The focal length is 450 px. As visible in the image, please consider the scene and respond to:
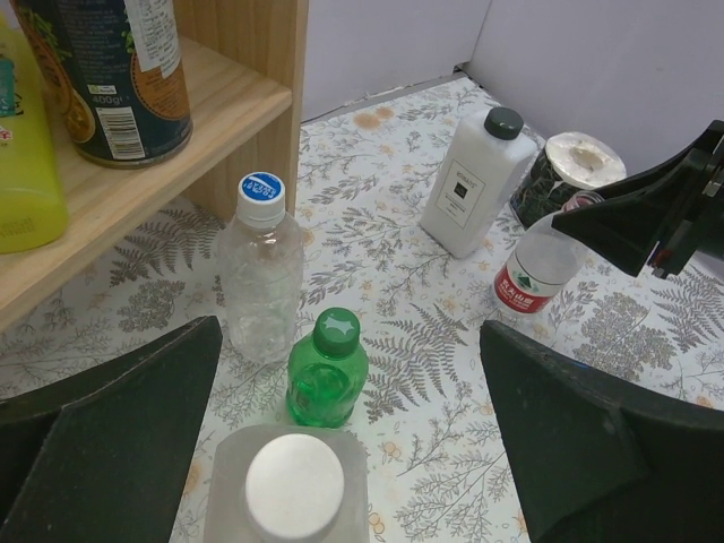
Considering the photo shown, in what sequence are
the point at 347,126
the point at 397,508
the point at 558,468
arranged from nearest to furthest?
the point at 558,468
the point at 397,508
the point at 347,126

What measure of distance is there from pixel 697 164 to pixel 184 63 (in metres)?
0.366

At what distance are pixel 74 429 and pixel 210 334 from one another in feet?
0.224

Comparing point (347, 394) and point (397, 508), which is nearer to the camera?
point (347, 394)

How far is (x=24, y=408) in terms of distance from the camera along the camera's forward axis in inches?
2.92

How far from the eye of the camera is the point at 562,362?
0.103m

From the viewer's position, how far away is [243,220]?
0.288m

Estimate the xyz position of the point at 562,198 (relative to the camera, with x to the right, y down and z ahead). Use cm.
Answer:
(25.5, -9.4, 53.7)

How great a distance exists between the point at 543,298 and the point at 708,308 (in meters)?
0.283

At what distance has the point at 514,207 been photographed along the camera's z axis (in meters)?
0.611

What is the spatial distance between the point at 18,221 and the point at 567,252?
41.8 cm

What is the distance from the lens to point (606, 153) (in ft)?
1.806

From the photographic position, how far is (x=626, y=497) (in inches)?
2.77

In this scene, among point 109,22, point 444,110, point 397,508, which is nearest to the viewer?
point 109,22

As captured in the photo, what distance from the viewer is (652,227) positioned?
0.324m

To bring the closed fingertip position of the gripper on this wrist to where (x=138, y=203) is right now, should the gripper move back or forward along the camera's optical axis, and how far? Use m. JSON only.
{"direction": "forward", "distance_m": 0.107}

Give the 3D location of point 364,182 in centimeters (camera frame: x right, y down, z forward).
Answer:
(1.6, -12.6, 60.5)

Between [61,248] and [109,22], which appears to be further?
[61,248]

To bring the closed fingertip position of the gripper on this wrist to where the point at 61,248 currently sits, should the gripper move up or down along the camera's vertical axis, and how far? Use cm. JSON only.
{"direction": "up", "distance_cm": 3.2}

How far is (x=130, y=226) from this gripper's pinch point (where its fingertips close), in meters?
0.175

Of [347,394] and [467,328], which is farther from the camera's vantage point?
[467,328]

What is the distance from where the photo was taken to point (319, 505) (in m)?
0.168

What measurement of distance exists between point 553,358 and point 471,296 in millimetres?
424

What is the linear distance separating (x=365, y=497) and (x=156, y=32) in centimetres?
25.7

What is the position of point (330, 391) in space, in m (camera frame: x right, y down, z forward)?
(-0.016, 0.083, 0.318)

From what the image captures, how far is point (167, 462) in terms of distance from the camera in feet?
0.363

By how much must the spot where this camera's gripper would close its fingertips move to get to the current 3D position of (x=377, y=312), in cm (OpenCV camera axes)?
(2.8, 2.3, 34.0)
